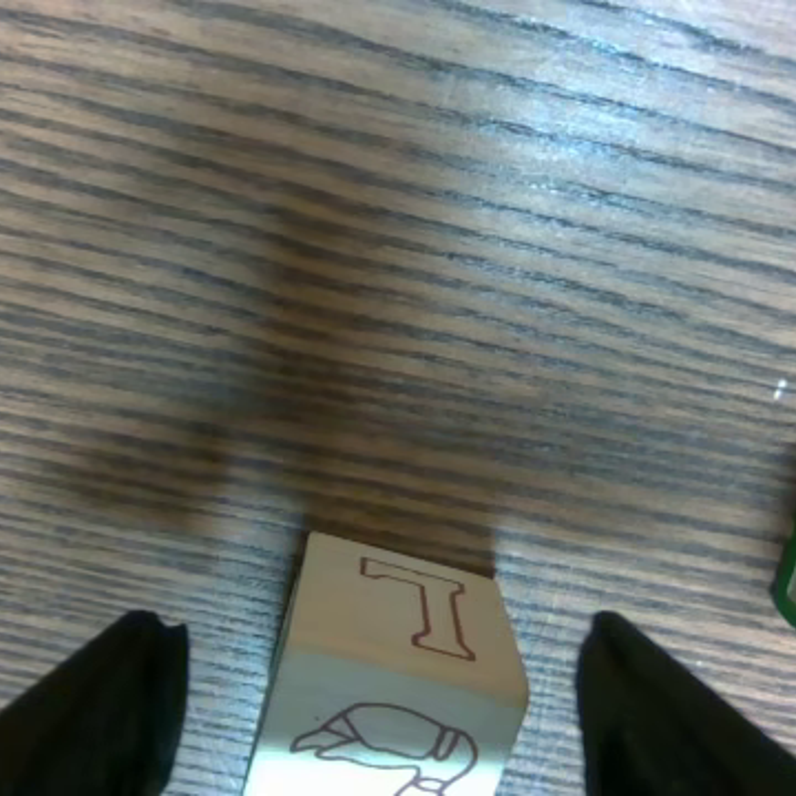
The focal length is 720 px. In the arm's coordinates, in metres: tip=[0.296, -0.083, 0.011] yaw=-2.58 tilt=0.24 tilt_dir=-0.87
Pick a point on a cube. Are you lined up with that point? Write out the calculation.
Cube: pixel (394, 699)
Spot straight below the gripper: (349, 654)
Gap right in the image ≈ 0.006 m
Gap up in the image ≈ 0.000 m
Image right, in the arm's axes = (cos(yaw), sin(yaw)) = (cos(-2.58), sin(-2.58)) = (-0.846, -0.533)
Image up, in the arm's axes = (-sin(yaw), cos(yaw)) = (0.533, -0.846)
Move = gap right × image right + gap up × image up = 0.006 × (-0.846, -0.533) + 0.000 × (0.533, -0.846) = (-0.005, -0.003) m
Target = tip + move = (0.296, -0.083) + (-0.005, -0.003) = (0.291, -0.086) m
Length of the move = √((-0.005)² + (-0.003)²) = 0.006 m
Lined up (within 0.02 m)? 0.006 < 0.02, so yes
